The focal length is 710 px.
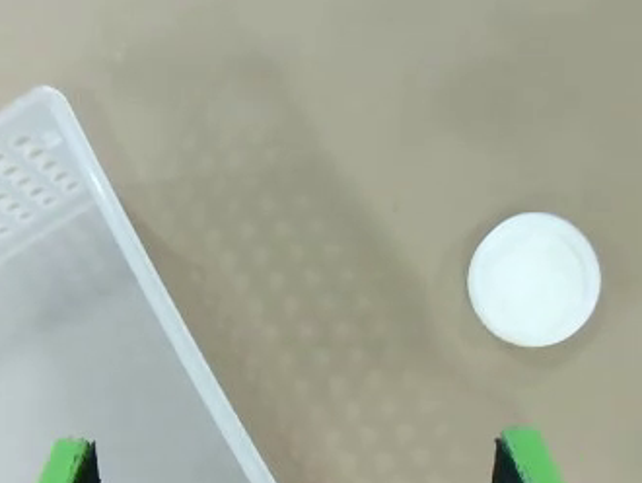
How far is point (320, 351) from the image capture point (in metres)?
0.28

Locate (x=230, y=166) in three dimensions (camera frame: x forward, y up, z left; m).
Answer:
(0.296, 0.032, 0.038)

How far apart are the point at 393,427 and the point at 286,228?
9.2 centimetres

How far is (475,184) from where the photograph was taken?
0.965ft

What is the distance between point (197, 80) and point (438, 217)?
0.12 meters

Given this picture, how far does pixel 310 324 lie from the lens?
28.3cm

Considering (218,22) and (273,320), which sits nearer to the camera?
(273,320)

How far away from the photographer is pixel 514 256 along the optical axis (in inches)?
11.05

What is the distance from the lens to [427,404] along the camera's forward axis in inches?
10.90

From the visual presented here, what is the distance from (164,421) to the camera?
0.27 meters

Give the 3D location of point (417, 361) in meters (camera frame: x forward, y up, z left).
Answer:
(0.280, -0.048, -0.039)

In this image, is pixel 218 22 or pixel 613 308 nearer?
pixel 613 308

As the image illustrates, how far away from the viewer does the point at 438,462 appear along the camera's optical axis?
0.27 meters

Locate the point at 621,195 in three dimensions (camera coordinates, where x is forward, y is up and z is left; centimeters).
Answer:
(29.3, 2.1, -13.3)

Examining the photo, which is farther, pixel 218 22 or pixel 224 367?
pixel 218 22

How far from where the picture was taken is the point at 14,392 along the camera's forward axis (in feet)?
0.90

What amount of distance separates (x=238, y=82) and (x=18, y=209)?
0.11m

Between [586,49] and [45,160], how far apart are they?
0.24 meters

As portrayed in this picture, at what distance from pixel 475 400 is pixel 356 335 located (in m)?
0.06

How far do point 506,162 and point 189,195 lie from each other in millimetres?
136

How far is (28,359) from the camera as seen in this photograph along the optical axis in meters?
0.28
